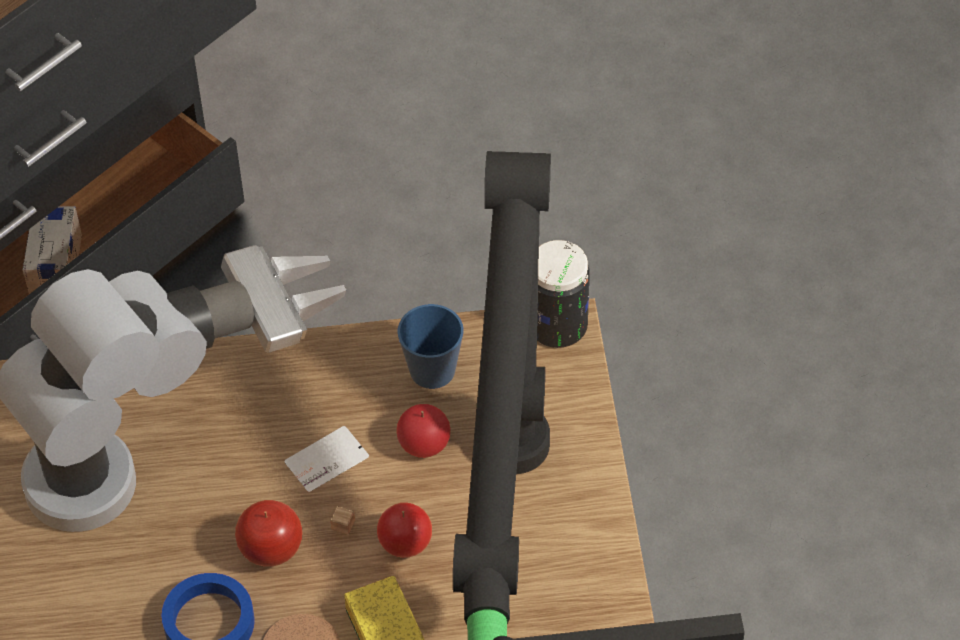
Compare the depth of point <786, 515> and the jar @ <562, 294>. Which is farther?
point <786, 515>
Checking: how far is point <358, 619> from my camera right now in feet? Number only.
9.1
How far is the cup @ <431, 344> from where the picture was taken in feet? Number only.
9.9
